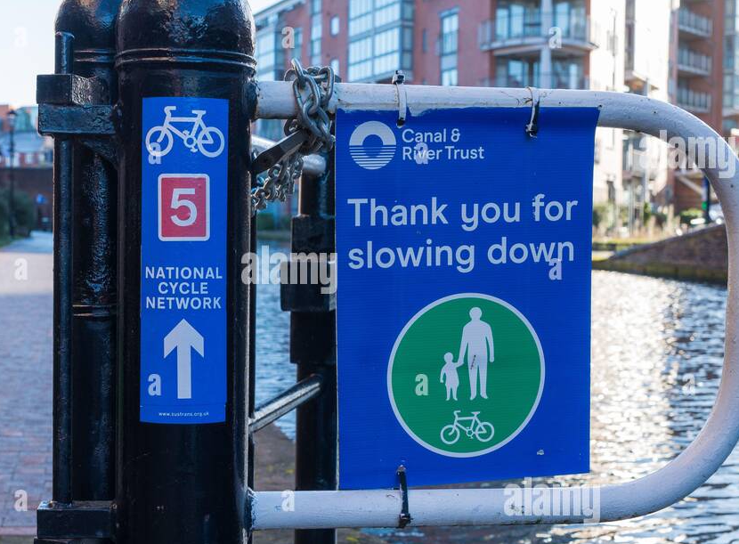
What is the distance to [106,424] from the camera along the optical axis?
6.72 ft

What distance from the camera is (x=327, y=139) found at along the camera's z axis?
2.07 metres

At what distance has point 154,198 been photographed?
6.28 feet

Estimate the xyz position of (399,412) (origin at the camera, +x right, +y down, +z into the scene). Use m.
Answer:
(0.05, 0.26, 2.15)

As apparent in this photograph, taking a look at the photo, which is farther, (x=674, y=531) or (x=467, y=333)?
(x=674, y=531)

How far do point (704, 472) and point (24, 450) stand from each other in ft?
18.0

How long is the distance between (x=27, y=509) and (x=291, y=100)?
406 centimetres

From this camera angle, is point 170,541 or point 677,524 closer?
point 170,541

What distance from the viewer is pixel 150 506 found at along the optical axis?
195 centimetres

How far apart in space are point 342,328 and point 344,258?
126 millimetres

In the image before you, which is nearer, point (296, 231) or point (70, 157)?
point (70, 157)

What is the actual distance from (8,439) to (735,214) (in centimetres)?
597

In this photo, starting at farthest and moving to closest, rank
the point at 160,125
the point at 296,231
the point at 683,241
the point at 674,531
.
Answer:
1. the point at 683,241
2. the point at 674,531
3. the point at 296,231
4. the point at 160,125

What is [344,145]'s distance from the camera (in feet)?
6.85

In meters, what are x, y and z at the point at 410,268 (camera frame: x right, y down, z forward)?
(0.07, -0.01, 2.11)

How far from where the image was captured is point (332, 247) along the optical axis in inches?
130

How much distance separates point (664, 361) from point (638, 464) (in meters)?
6.16

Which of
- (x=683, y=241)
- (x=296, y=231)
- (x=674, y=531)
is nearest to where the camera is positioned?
(x=296, y=231)

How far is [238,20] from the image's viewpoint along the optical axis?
6.55 ft

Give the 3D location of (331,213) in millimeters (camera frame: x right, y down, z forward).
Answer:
(-108, -166, 3305)

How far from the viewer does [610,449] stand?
8.33 meters

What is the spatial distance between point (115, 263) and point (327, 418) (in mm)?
1521

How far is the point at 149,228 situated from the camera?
6.27ft
